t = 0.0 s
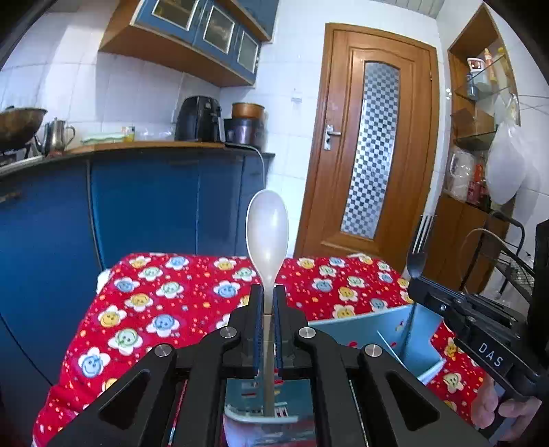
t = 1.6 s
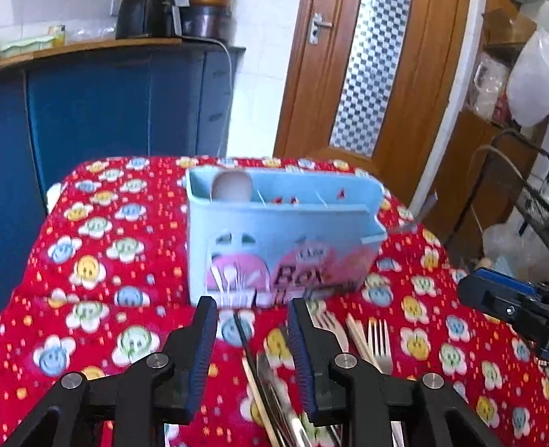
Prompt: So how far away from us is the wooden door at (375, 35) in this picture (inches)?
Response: Roughly 47.1 inches.

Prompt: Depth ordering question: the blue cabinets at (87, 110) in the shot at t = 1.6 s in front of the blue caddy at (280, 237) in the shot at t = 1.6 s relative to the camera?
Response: Nope.

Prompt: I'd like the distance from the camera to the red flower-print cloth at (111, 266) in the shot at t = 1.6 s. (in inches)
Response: Roughly 10.3 inches.

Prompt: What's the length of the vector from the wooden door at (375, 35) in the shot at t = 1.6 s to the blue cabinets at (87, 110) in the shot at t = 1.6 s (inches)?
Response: Roughly 52.8 inches.

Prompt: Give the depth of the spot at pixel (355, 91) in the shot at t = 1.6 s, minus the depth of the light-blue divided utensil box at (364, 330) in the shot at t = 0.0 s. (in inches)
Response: 49.0 inches.

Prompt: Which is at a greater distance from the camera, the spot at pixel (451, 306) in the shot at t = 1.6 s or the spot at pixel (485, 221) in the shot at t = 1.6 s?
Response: The spot at pixel (485, 221) in the shot at t = 1.6 s.

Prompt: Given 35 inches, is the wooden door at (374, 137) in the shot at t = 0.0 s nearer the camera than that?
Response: Nope.

